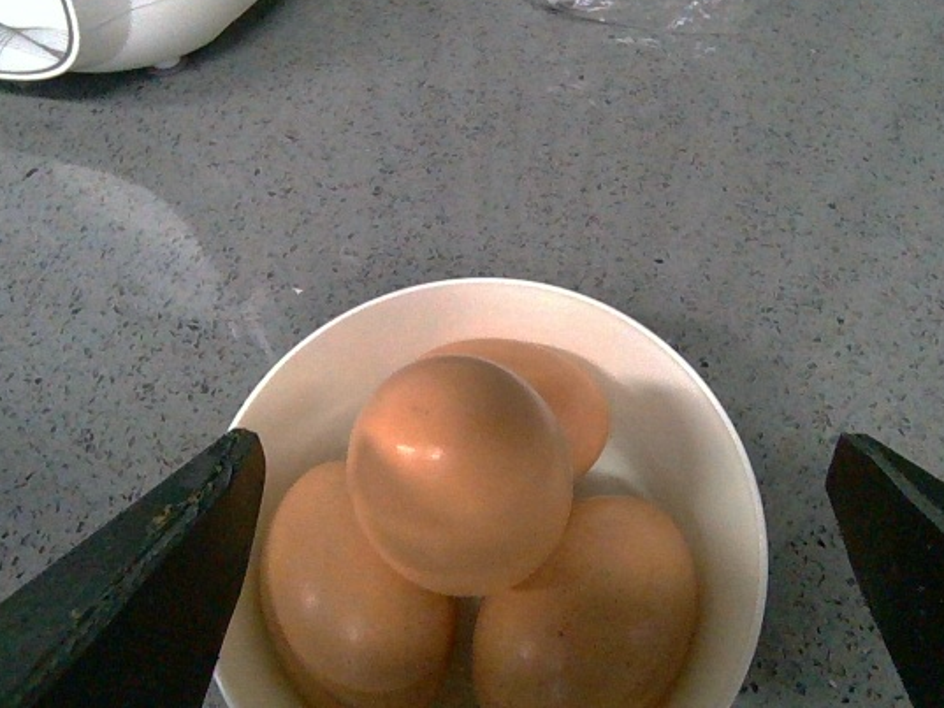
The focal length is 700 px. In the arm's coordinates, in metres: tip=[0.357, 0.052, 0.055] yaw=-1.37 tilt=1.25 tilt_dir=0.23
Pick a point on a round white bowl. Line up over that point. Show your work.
Round white bowl: pixel (675, 452)
Where the gripper would land: (531, 524)
Error right in the picture ≈ 0.035 m
Error up in the picture ≈ 0.033 m
Picture right, in the arm's axes = (cos(yaw), sin(yaw)) = (cos(-1.37), sin(-1.37)) = (0.199, -0.980)
Picture up, in the arm's axes = (-sin(yaw), cos(yaw)) = (0.980, 0.199)
Move = error right · picture right + error up · picture up = 0.035 · (0.199, -0.980) + 0.033 · (0.980, 0.199) = (0.039, -0.028) m
Goal = tip + move = (0.357, 0.052) + (0.039, -0.028) = (0.396, 0.024) m
Distance to move = √(0.039² + (-0.028)²) = 0.048 m
Lined up already (within 0.02 m)? 0.048 ≥ 0.02, so no
